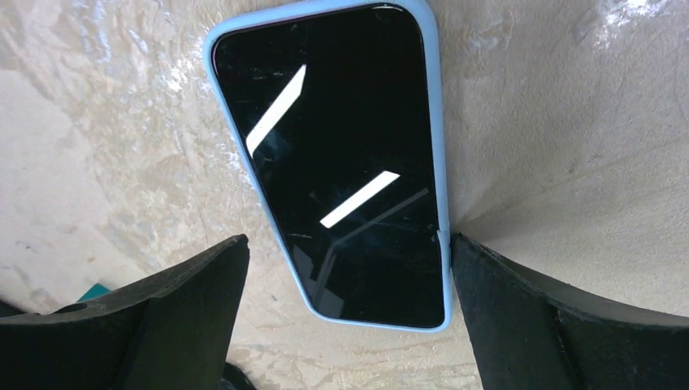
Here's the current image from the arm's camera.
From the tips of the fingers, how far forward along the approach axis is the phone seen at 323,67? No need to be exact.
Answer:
Estimated 0.02 m.
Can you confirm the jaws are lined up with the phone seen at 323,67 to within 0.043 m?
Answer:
No
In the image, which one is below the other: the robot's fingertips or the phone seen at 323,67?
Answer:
In the image, the robot's fingertips are below the phone seen at 323,67.
